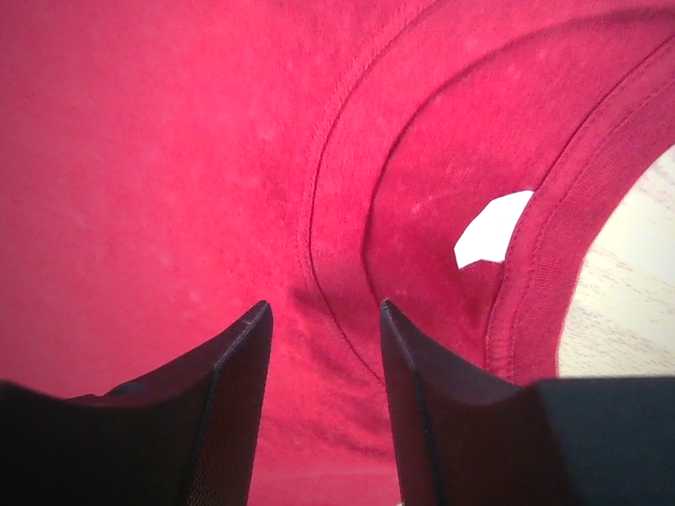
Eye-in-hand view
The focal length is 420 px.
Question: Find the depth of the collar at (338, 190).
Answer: 0.145 m

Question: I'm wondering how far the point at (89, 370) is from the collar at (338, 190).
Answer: 0.165 m

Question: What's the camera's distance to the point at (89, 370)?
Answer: 0.211 m

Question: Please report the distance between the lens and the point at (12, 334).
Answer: 0.210 m

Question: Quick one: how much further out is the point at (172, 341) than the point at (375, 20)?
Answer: 0.070 m

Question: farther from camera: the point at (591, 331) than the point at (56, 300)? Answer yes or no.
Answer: no

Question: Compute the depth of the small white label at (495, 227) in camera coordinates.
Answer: 0.140 m

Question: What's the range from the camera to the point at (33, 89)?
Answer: 0.150 m

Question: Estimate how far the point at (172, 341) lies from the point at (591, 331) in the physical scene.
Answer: 0.176 m

